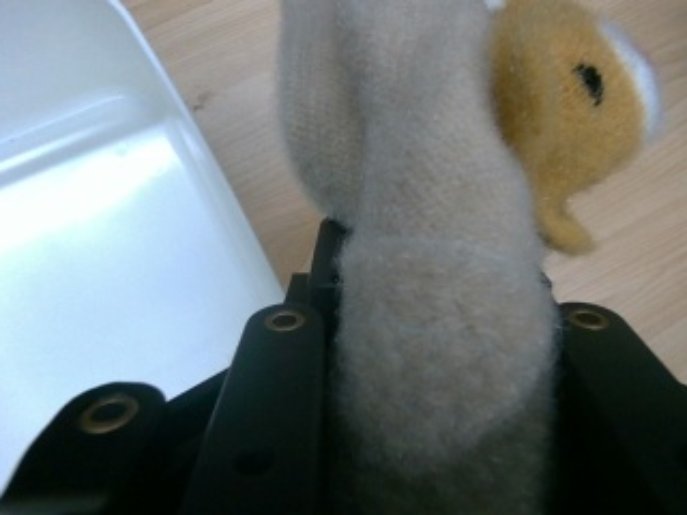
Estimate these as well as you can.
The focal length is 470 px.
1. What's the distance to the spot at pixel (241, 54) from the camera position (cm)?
Its depth is about 29.7 cm.
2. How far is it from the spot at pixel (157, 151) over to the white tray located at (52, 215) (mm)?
Somewhere around 68 mm.
